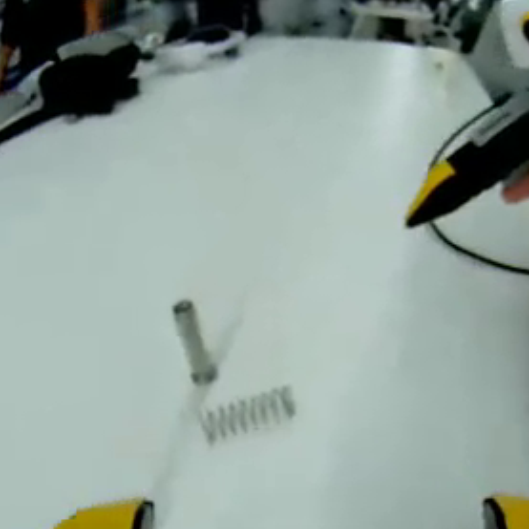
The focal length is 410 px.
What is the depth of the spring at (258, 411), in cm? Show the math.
Real span ≈ 5.2 cm
Endpoints: (203, 427), (293, 401)
Span in the image = √((293 - 203)² + (427 - 401)²) = 94 px
Distance from the camera = focal length · real span / span in the image = 410 · 5.2 / 94 = 22.7 cm
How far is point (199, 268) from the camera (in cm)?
30.5
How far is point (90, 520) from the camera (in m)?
0.079
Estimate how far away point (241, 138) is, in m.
0.494
